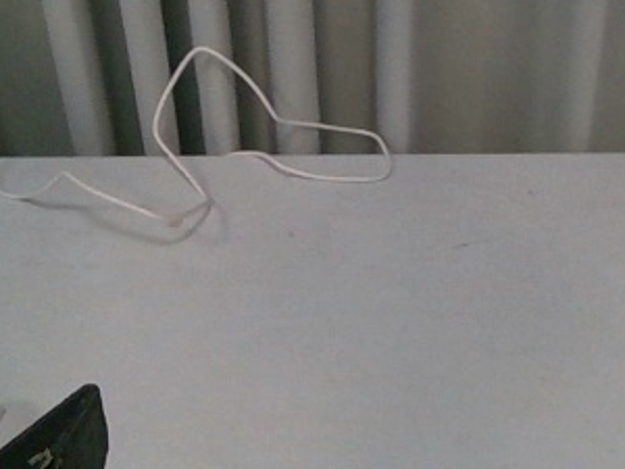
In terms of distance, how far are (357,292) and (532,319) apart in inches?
3.72

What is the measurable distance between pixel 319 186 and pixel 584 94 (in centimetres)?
20.3

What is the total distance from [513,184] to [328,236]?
0.458 feet

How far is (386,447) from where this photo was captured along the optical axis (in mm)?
356

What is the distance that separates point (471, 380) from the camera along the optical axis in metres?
0.389

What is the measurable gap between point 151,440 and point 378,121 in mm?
328

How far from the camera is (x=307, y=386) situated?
1.286 feet

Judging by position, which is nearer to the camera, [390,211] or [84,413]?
[84,413]

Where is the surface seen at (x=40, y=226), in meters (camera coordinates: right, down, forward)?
(-0.168, -0.005, 0.525)

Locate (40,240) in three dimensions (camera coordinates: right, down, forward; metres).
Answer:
(-0.164, 0.004, 0.511)

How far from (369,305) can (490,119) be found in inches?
9.95

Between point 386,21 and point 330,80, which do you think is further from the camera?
point 330,80

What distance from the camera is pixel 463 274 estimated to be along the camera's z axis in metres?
0.462

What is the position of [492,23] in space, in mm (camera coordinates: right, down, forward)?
(131, -153, 594)

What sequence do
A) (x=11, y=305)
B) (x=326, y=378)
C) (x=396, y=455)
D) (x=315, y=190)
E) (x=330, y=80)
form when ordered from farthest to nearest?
(x=330, y=80) > (x=315, y=190) > (x=11, y=305) > (x=326, y=378) > (x=396, y=455)

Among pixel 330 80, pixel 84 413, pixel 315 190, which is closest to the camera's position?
pixel 84 413

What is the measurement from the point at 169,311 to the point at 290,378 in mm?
87

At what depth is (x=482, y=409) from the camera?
37.3cm

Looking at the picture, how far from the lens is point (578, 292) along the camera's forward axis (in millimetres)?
445

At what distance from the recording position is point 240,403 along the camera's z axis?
385 millimetres

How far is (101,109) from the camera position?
0.632 meters

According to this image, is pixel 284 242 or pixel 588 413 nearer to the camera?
pixel 588 413

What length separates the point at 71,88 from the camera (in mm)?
619
